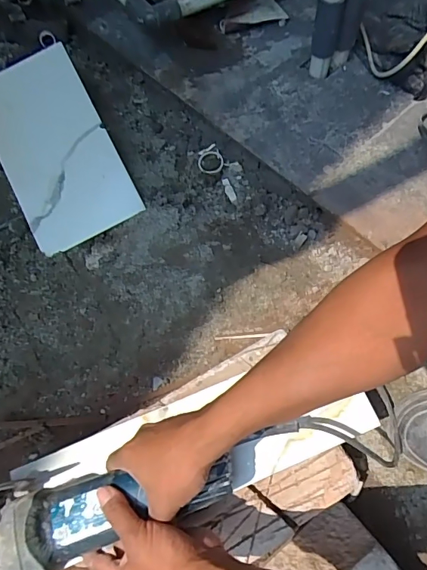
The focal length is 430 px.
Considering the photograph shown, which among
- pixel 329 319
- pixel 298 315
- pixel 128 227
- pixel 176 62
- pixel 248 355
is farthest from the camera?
pixel 176 62

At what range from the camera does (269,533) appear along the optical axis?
0.441 m

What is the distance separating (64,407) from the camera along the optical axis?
60.2 centimetres

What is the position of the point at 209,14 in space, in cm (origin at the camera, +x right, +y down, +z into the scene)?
(-0.4, -48.5, 78.5)

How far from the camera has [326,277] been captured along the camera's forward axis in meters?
0.609

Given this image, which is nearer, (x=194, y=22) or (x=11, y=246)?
(x=11, y=246)

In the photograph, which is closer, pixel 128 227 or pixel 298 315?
pixel 298 315

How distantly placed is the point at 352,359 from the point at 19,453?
1.564 ft

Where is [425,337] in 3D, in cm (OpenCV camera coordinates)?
(16.0, 3.9, 30.9)

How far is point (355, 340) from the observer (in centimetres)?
31.8

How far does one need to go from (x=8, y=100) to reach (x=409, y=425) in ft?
2.411

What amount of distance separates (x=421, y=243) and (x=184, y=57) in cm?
64.5

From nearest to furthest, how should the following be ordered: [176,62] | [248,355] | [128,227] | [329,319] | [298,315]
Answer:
1. [329,319]
2. [248,355]
3. [298,315]
4. [128,227]
5. [176,62]

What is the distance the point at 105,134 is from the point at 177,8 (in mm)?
258

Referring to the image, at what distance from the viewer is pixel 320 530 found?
474 mm

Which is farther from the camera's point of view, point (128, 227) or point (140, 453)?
point (128, 227)

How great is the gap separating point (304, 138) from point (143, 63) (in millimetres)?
342

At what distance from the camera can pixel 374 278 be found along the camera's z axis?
319mm

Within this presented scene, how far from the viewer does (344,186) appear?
0.628 m

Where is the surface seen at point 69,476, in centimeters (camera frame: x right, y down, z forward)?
(-15.6, 21.1, 48.1)

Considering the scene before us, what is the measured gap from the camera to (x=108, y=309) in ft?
2.078

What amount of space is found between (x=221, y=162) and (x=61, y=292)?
1.096 ft

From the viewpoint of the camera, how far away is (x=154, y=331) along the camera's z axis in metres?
0.616
